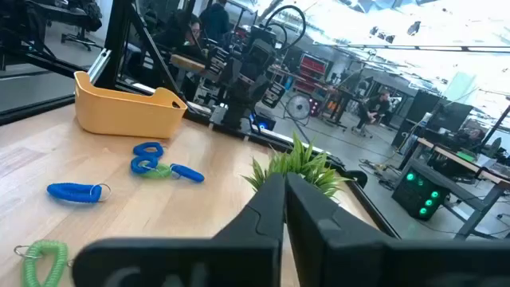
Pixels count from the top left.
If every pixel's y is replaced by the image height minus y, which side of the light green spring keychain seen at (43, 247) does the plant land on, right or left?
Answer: right
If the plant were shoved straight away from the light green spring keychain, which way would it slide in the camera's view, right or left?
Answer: right
